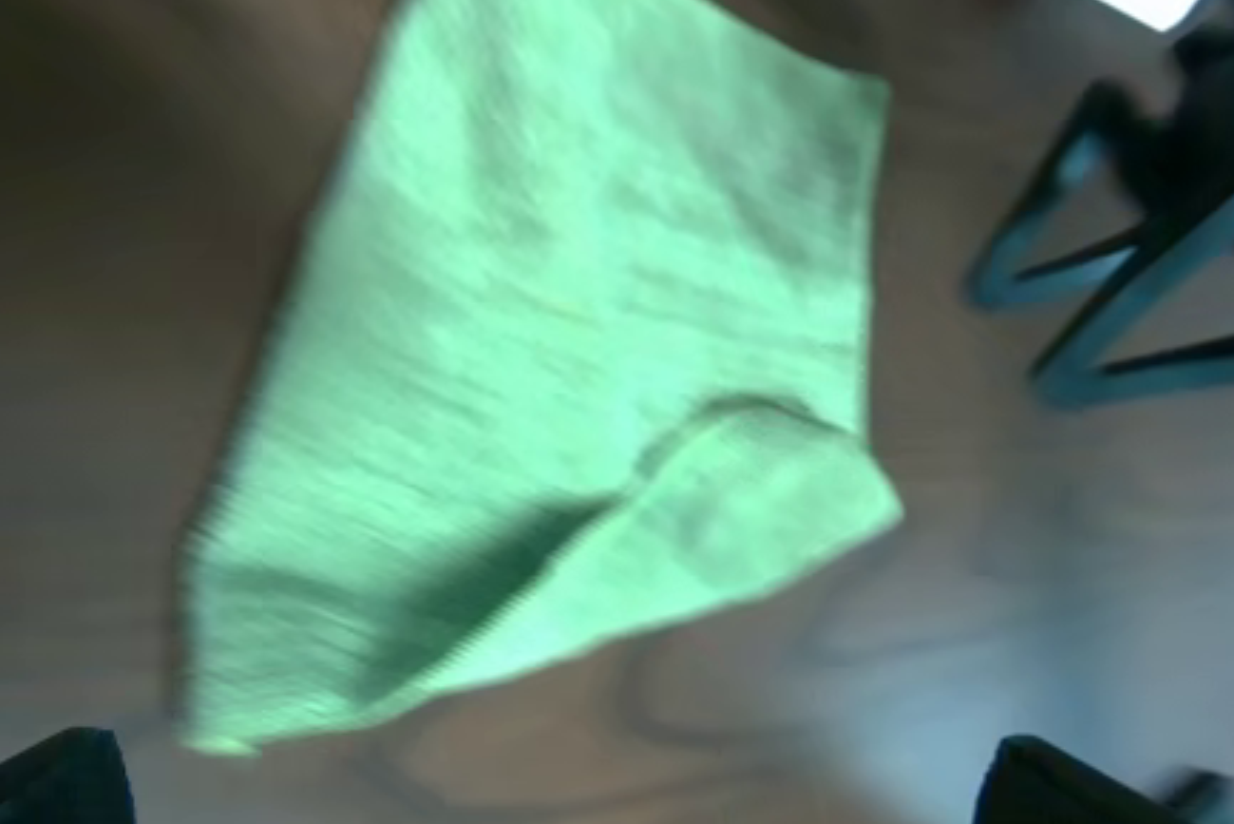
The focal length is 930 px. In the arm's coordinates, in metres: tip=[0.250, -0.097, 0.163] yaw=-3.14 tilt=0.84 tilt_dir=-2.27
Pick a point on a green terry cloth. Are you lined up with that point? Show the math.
Green terry cloth: at (551, 463)
Spot straight below the gripper: (136, 659)
Error right in the picture ≈ 0.128 m
Error up in the picture ≈ 0.062 m
Picture right, in the arm's axes = (cos(yaw), sin(yaw)) = (cos(-3.14), sin(-3.14)) = (-1.000, -0.002)
Picture up, in the arm's axes = (-sin(yaw), cos(yaw)) = (0.002, -1.000)
Move = error right × picture right + error up × picture up = 0.128 × (-1.000, -0.002) + 0.062 × (0.002, -1.000) = (-0.128, -0.062) m
Target = tip + move = (0.250, -0.097) + (-0.128, -0.062) = (0.122, -0.159) m
Length of the move = √((-0.128)² + (-0.062)²) = 0.142 m
Lined up (within 0.02 m)? 0.142 ≥ 0.02, so no
